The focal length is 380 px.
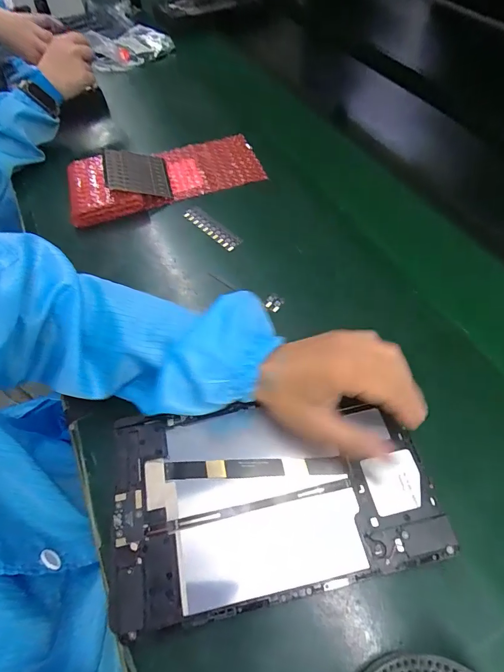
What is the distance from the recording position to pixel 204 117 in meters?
0.735

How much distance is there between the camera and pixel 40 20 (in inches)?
26.04

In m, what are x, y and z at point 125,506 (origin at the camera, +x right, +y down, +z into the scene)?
(-0.098, 0.132, 0.294)

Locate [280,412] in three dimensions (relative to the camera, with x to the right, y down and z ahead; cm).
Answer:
(2.2, 5.8, 28.9)

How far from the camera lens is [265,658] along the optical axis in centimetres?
26.1

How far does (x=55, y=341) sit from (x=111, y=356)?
0.188 feet

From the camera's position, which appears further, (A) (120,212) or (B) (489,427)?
(A) (120,212)

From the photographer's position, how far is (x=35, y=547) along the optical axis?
1.049 ft

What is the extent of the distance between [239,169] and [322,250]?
191mm

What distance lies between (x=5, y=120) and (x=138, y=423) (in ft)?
1.695

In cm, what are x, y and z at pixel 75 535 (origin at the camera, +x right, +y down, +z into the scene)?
(-16.8, 19.0, 36.0)

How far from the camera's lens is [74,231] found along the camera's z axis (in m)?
0.511

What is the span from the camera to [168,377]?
0.309 meters

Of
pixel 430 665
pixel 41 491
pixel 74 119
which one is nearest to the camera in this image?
pixel 430 665

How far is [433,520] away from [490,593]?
62mm

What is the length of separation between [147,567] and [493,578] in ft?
0.817

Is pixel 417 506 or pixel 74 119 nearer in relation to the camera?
pixel 417 506

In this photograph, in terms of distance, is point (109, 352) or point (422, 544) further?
point (109, 352)

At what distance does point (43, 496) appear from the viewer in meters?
0.319

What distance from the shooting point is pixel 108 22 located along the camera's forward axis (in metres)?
0.944

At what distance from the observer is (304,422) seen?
11.00 inches

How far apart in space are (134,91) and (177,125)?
0.128 m

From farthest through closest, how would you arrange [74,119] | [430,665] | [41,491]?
1. [74,119]
2. [41,491]
3. [430,665]
